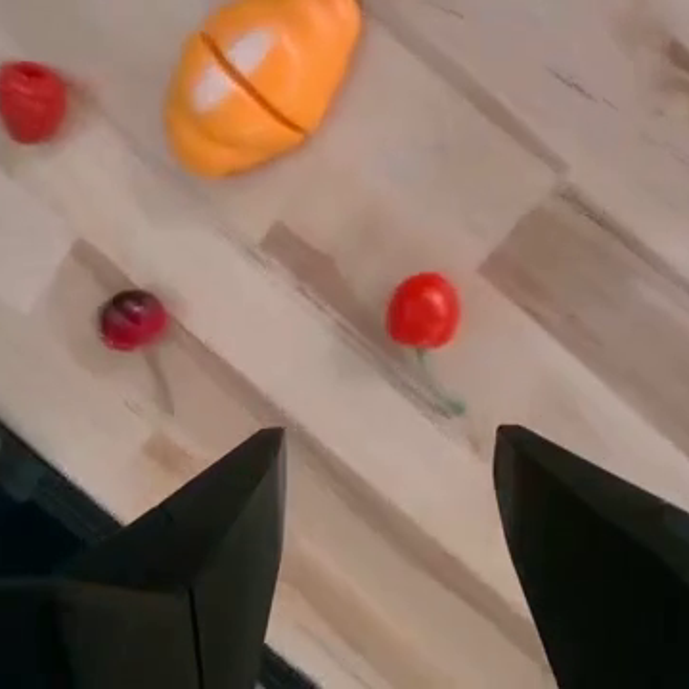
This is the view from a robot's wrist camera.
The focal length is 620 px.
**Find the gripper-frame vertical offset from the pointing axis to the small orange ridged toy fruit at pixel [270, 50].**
up 72 mm

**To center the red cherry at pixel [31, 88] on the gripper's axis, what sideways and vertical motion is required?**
left 113 mm, up 64 mm

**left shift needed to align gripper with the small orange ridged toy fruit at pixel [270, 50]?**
yes

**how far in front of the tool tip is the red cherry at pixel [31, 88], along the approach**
approx. 126 mm

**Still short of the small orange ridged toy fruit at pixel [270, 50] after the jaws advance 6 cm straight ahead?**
yes

